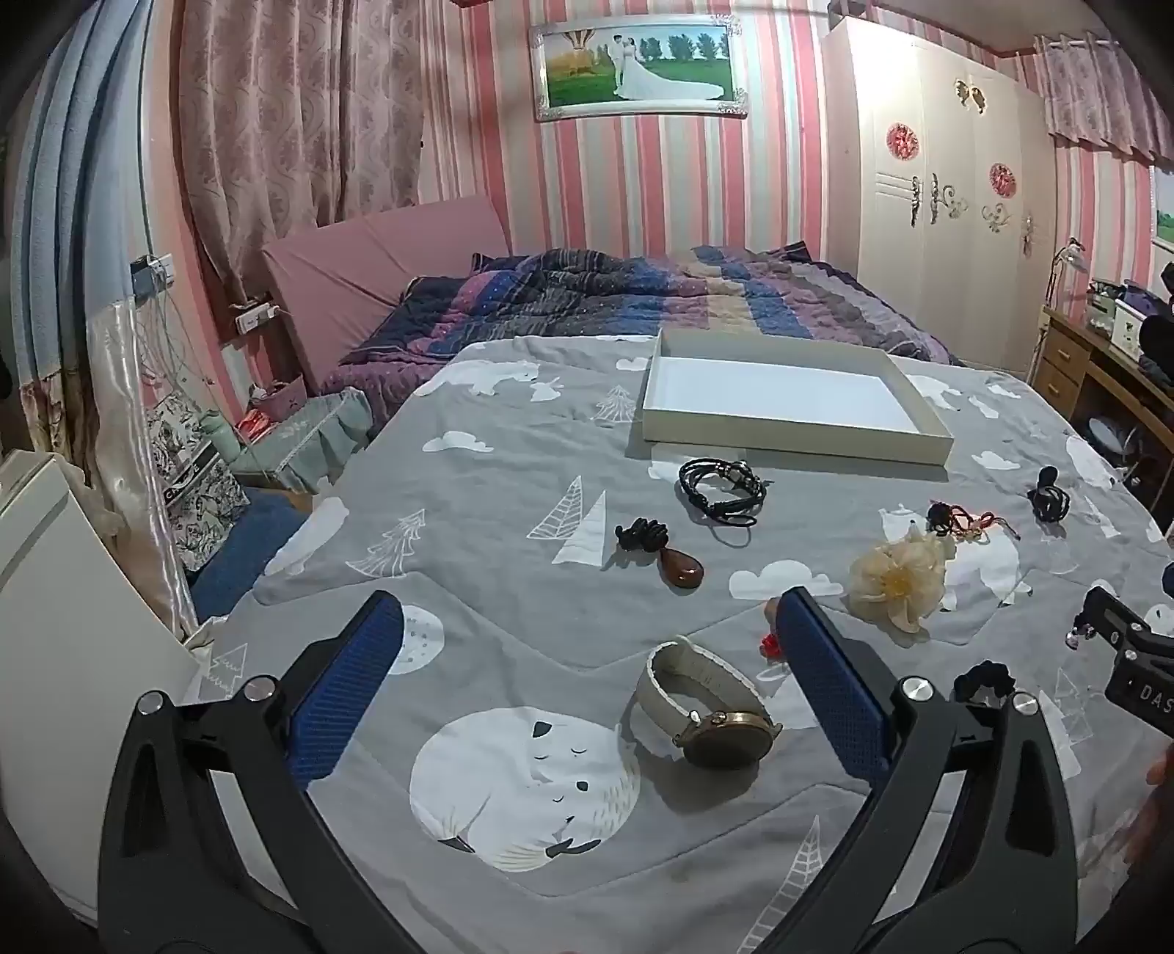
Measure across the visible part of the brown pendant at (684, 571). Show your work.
Actual size ≈ 3.1 cm
Edges: (660, 563), (703, 577)
Apparent size = √((703 - 660)² + (577 - 563)²) = 45 px
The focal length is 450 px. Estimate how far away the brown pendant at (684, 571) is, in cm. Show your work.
Depth = focal length · actual size / apparent size = 450 · 3.1 / 45 = 31.0 cm
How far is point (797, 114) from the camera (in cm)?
198.4
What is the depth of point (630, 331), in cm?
133.3
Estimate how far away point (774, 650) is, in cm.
23.6
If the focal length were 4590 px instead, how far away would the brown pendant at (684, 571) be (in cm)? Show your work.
Depth = focal length · actual size / apparent size = 4590 · 3.1 / 45 = 316.2 cm
